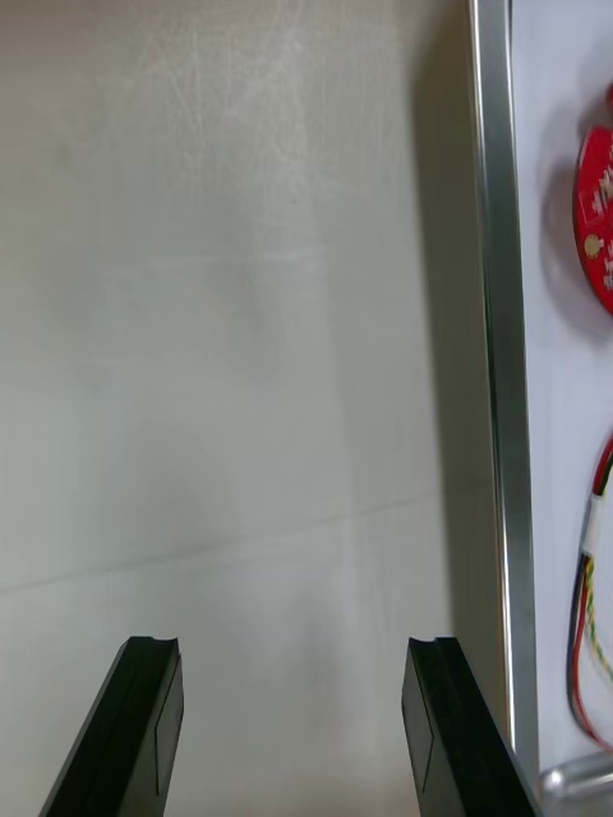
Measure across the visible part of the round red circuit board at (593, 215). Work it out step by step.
Physical size ≈ 4.6 cm
Opposite edges: (593, 128), (593, 289)
Apparent size = 289 - 128 = 161 px
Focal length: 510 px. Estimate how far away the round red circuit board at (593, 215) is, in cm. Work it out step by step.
Depth = focal length * physical size / apparent size = 510 * 4.6 / 161 = 14.6 cm
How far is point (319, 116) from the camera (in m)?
0.153
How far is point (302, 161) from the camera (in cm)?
15.5
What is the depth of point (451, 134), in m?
0.160
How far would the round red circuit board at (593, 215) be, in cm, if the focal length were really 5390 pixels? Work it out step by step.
Depth = focal length * physical size / apparent size = 5390 * 4.6 / 161 = 154.0 cm
